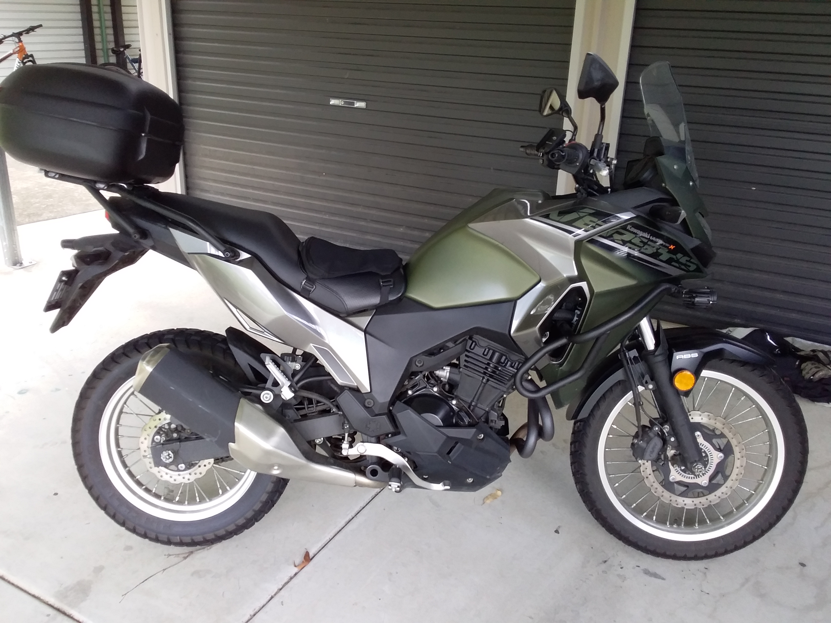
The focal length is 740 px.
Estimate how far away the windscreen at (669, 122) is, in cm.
202.5
